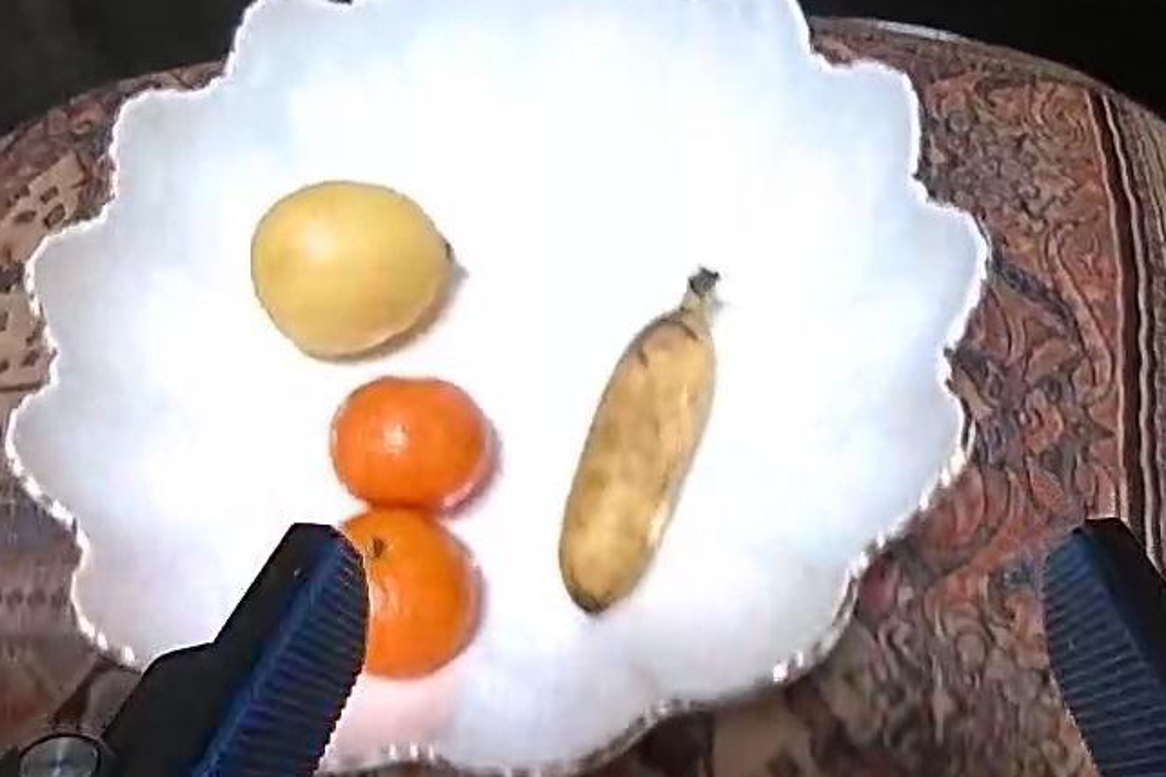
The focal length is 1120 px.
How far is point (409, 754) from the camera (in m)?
0.23
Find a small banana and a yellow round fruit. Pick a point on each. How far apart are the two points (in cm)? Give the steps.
Small banana: pixel (638, 443), depth ≈ 30.6 cm
Yellow round fruit: pixel (347, 267), depth ≈ 32.4 cm
Gap across the image ≈ 10.1 cm
Depth gap = 32.4 - 30.6 = 1.8 cm
Straight-line distance = √(gap across the image² + depth gap²) = √(10.1² + 1.8²) = 10.3 cm
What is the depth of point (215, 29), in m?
0.61
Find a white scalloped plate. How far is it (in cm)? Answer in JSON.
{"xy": [725, 113], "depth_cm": 37.0}
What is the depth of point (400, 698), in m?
0.27
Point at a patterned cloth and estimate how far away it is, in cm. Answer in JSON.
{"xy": [1161, 367], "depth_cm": 34.5}
